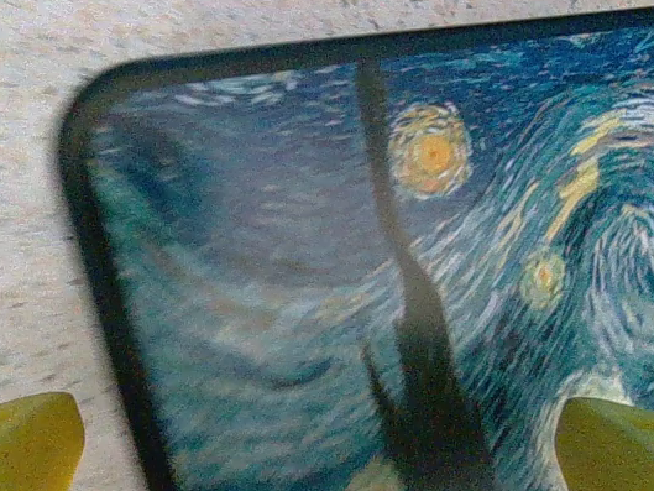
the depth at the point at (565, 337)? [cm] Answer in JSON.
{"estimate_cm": 10}

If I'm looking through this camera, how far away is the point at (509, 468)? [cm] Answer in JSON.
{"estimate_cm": 10}

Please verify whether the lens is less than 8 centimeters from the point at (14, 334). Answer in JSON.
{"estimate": false}

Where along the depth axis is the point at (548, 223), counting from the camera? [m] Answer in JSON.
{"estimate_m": 0.10}

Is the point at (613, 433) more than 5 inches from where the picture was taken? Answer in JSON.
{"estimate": false}

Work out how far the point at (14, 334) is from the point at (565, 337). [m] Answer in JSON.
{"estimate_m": 0.14}

